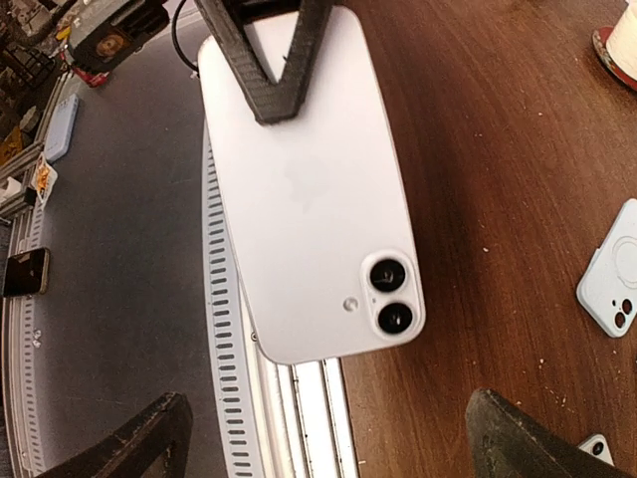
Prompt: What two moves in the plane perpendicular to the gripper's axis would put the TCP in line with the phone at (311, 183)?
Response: left: 6 mm, up: 55 mm

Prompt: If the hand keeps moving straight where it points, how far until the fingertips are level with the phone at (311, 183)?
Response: 59 mm

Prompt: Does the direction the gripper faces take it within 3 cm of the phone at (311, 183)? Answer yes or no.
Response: no

